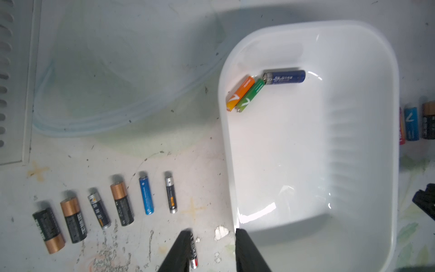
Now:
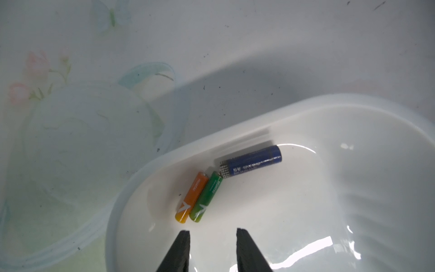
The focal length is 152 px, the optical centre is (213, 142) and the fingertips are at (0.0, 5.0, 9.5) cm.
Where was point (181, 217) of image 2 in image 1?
[230, 105]
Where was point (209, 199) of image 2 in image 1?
[253, 96]
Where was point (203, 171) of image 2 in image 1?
[252, 77]
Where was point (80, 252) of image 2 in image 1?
[130, 124]
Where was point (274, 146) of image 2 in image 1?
[301, 70]
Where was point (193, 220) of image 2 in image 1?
[237, 109]
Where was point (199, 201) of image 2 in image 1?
[246, 96]
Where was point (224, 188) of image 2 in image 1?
[262, 93]
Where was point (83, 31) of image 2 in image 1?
out of view
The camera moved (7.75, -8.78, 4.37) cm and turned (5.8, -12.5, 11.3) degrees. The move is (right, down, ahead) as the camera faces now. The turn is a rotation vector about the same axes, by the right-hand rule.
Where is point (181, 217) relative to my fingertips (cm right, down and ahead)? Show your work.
Match in image 1: (230, 105)
Lens distortion: small, but non-square pixels can throw off triangulation
Depth by eye: about 12.7 cm
Right of the camera: about -2.7 cm
Down from the camera: about 5.8 cm
From the fingertips = (right, down, depth) - fingertips = (-2.7, 5.8, 12.7) - (0.0, 5.0, 9.5) = (-2.7, 0.8, 3.2) cm
Would the fingertips close on that exact spot? no
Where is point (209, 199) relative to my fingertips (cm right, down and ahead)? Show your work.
Match in image 1: (253, 96)
Lens distortion: small, but non-square pixels can throw off triangulation
Depth by eye: about 12.5 cm
Right of the camera: about -0.4 cm
Down from the camera: about 4.4 cm
From the fingertips = (right, down, depth) - fingertips = (-0.4, 4.4, 12.5) - (0.0, 5.0, 9.5) = (-0.4, -0.6, 3.0) cm
Would the fingertips close on that exact spot? no
